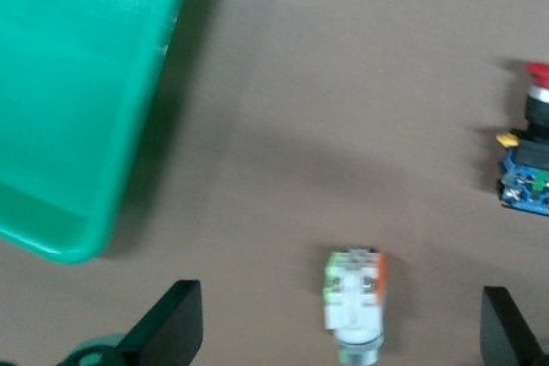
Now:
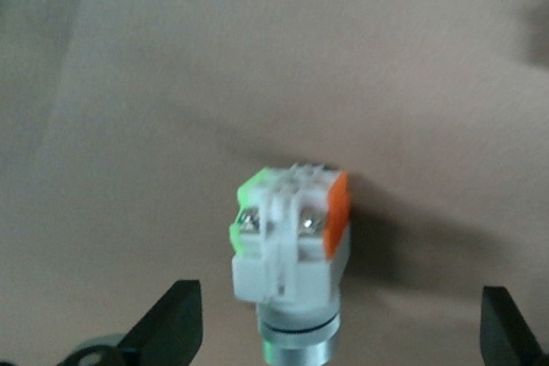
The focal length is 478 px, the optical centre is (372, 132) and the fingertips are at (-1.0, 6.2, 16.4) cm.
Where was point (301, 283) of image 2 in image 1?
[363, 318]
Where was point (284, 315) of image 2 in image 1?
[353, 335]
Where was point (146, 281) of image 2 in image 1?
[259, 318]
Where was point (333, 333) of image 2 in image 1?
[380, 344]
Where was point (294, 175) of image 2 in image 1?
[354, 256]
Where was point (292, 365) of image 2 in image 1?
[356, 363]
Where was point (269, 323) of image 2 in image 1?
[343, 340]
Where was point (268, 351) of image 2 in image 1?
[341, 356]
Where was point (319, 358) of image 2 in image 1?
[371, 358]
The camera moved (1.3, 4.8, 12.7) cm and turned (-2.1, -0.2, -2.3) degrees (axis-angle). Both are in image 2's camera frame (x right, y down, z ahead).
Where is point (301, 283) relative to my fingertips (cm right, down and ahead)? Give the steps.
In image 1: (363, 318)
Lens distortion: small
Without the rotation = (363, 318) rotated by (2.1, 0.2, 2.3) degrees = (358, 298)
Shift in x = 358 − 301 = 57 px
Pixels from centre = 358 − 372 = -14 px
Depth = (focal length × move right − pixels from centre × move ahead) / shift = (478 × 1.3 − (-14) × 12.7) / 57 = (621.4 − (-177.8)) / 57 = 799.2 / 57 = 14.0 cm
Right of the camera = (x − centre x) × depth / focal length = (301 − 372) × 14.0 / 478 = -2.1 cm
Down from the camera = (y − centre y) × depth / focal length = (283 − 132) × 14.0 / 478 = 4.4 cm
From the fingertips = (right, down, depth) − fingertips = (-2.1, 4.4, 14.0) − (-1.0, 6.2, 16.4) = (-1.1, -1.8, -2.4) cm
Between the fingers? no
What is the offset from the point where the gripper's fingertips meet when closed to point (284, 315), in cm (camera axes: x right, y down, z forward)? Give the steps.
In image 1: (353, 335)
Lens distortion: small
Without the rotation = (353, 335) rotated by (2.1, 0.2, 2.3) degrees = (347, 314)
Shift in x = 347 − 284 = 63 px
Pixels from centre = 347 − 372 = -25 px
Depth = (focal length × move right − pixels from centre × move ahead) / shift = (478 × 1.3 − (-25) × 12.7) / 63 = (621.4 − (-317.5)) / 63 = 938.9 / 63 = 14.9 cm
Right of the camera = (x − centre x) × depth / focal length = (284 − 372) × 14.9 / 478 = -2.7 cm
Down from the camera = (y − centre y) × depth / focal length = (315 − 132) × 14.9 / 478 = 5.7 cm
From the fingertips = (right, down, depth) − fingertips = (-2.7, 5.7, 14.9) − (-1.0, 6.2, 16.4) = (-1.7, -0.5, -1.5) cm
Between the fingers? yes
